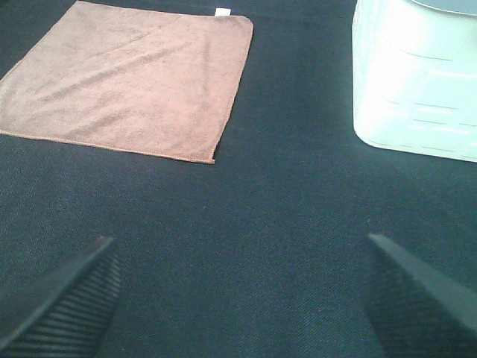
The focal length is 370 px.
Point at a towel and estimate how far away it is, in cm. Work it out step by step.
Pixel: (130, 78)
Edge pixels: (19, 60), (236, 91)
Size in pixels = sqrt((236 - 19)**2 + (91 - 60)**2) = 219 px
Physical size ~ 33.2 cm
Distance from the camera = focal length * physical size / size in pixels = 370 * 33.2 / 219 = 56.1 cm
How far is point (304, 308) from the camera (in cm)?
35.3
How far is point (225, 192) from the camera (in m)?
0.433
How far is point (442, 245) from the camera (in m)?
0.401
